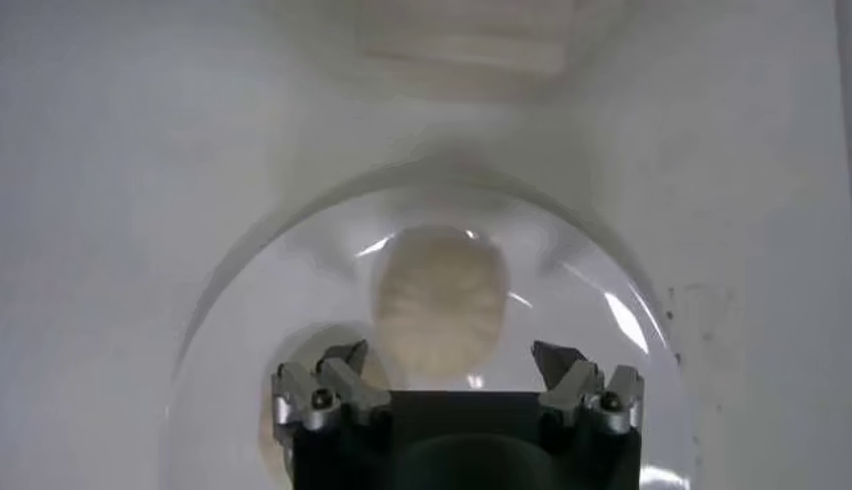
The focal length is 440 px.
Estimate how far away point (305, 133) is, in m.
0.28
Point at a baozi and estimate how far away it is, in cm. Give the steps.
Location: (439, 300)
Edge pixels: (428, 377), (453, 228)
Apparent size = √((453 − 428)² + (377 − 228)²) = 151 px
Actual size ≈ 9.4 cm
Distance = focal length × actual size ÷ apparent size = 440 × 9.4 ÷ 151 = 27.4 cm
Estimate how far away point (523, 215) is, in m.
0.26
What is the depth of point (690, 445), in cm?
26.2
